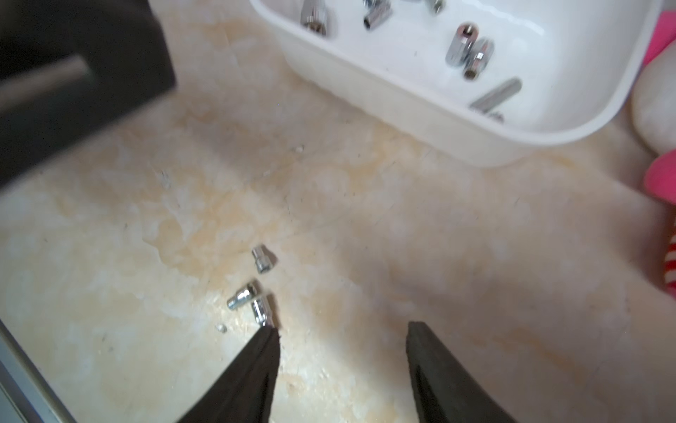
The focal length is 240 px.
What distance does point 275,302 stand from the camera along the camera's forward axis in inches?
7.00

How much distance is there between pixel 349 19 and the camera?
230 millimetres

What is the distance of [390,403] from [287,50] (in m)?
0.246

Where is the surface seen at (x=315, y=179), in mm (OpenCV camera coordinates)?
(-20, -23, 199)

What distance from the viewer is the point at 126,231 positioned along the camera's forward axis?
19.9cm

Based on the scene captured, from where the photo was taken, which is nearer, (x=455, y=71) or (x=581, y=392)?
(x=581, y=392)

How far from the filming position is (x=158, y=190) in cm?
20.6

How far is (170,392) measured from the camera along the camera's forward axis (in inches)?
6.65

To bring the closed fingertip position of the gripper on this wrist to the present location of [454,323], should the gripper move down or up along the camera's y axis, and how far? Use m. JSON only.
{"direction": "down", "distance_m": 0.025}

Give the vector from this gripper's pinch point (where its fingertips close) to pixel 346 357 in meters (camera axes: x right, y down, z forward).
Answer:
(0.004, 0.047, 0.071)

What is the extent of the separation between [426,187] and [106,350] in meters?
0.272

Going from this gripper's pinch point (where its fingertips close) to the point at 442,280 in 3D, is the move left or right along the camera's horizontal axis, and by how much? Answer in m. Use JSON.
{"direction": "right", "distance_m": 0.075}

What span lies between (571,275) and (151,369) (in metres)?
0.311

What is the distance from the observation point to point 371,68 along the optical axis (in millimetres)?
141

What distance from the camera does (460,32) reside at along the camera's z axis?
19.0 cm

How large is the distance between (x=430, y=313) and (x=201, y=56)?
0.301 metres

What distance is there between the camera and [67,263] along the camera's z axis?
0.643 feet

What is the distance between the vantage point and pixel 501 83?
7.97 inches

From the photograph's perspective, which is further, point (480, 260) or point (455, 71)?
point (455, 71)

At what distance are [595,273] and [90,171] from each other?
418 mm

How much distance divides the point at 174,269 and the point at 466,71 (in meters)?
0.286

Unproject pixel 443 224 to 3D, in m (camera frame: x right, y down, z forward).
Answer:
(0.081, 0.012, 0.183)

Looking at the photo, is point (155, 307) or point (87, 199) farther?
point (87, 199)

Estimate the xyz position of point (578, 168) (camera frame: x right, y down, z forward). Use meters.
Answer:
(0.188, -0.029, 0.185)

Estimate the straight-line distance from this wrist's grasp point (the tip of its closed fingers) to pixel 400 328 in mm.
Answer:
90
